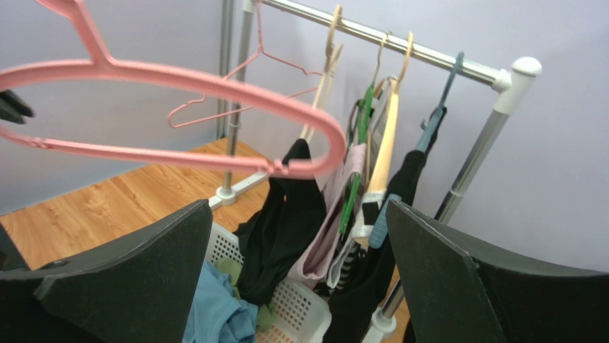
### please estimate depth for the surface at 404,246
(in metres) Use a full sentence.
Measured from the camera, the surface at 404,246 is 0.125 metres away.

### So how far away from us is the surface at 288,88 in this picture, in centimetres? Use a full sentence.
The distance from the camera to the surface at 288,88 is 95.2 centimetres.

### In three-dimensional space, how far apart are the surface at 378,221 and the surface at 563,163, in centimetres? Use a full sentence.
Going straight from the surface at 378,221 to the surface at 563,163 covers 50.7 centimetres.

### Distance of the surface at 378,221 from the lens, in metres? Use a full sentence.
The surface at 378,221 is at a depth of 0.332 metres.

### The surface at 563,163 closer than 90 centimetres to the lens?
Yep

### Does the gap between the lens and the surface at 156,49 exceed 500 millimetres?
Yep

